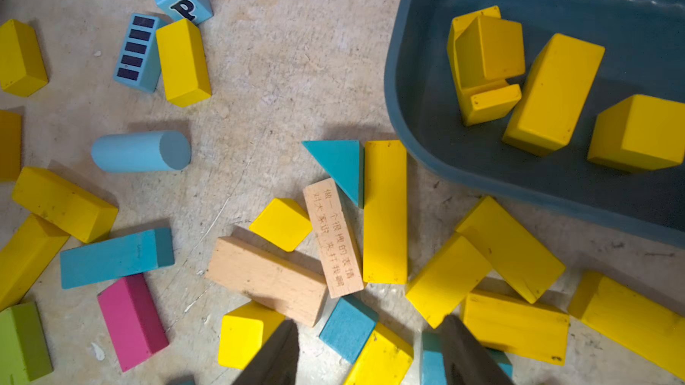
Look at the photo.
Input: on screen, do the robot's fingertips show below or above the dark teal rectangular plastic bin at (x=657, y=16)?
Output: below
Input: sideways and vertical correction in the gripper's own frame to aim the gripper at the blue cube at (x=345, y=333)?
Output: 15 mm to the left; 64 mm down
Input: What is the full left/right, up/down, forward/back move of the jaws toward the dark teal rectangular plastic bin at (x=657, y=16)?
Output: 189 mm to the right; 111 mm up; 137 mm forward
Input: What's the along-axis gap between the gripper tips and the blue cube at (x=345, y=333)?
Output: 50 mm
